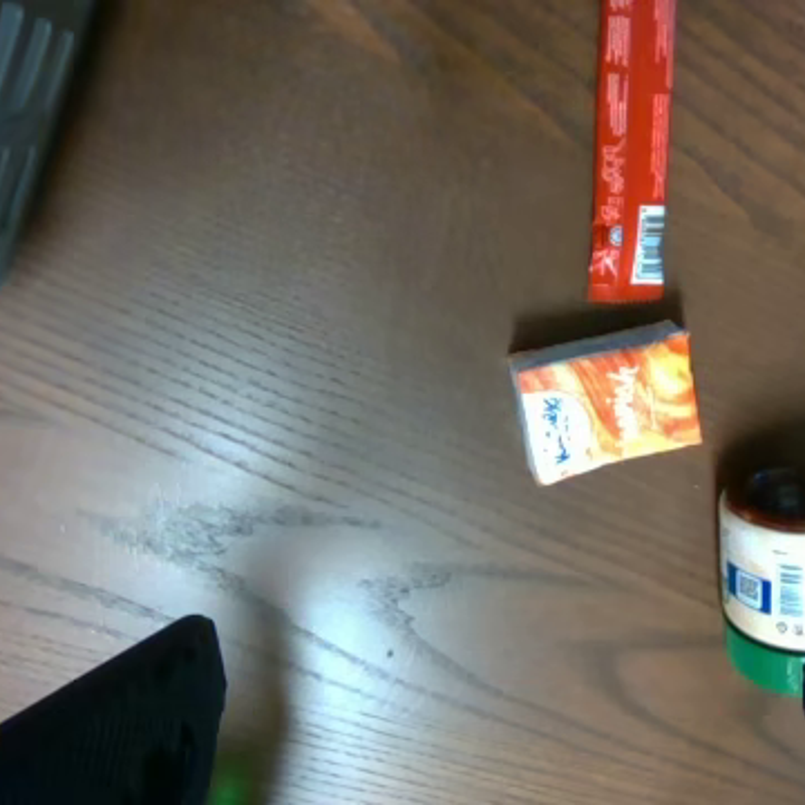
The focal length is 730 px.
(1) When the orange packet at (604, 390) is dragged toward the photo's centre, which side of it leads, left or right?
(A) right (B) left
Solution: B
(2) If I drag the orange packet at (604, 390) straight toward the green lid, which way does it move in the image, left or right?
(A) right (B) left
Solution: A
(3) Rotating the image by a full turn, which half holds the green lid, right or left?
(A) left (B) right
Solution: B
